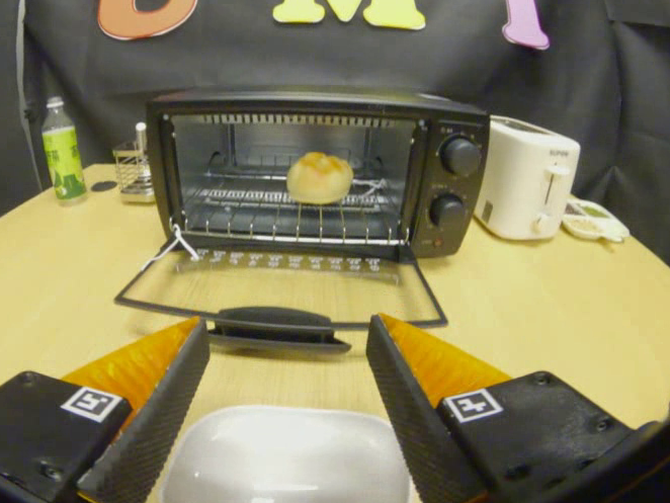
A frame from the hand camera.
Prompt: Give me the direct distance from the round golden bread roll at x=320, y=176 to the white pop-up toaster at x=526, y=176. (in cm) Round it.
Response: It's about 27 centimeters.

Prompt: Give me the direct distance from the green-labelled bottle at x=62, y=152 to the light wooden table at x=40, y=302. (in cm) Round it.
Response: It's about 29 centimeters.

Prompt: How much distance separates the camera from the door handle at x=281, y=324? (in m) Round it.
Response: The door handle at x=281, y=324 sits about 0.22 meters away.

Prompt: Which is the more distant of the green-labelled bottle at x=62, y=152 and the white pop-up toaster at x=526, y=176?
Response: My answer is the green-labelled bottle.

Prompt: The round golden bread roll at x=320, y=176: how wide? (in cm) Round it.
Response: roughly 7 centimeters

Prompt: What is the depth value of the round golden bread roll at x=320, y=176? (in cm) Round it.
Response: 32 centimeters or so.

